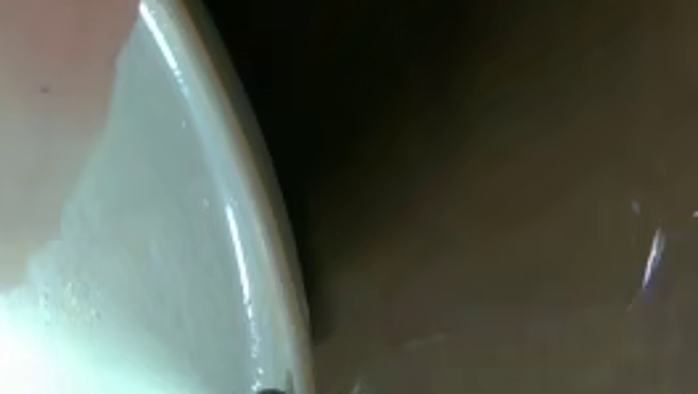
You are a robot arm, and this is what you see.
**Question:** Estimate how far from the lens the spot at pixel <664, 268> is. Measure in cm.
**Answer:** 9.5 cm.

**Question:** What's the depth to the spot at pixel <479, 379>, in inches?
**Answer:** 4.3 in.

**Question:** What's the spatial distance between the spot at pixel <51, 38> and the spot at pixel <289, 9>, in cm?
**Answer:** 2.8 cm.

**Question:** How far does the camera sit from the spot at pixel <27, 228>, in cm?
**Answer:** 10.8 cm.

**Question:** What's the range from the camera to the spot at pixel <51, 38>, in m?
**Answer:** 0.096 m.

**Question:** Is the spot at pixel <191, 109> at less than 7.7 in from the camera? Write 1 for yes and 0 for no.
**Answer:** 1

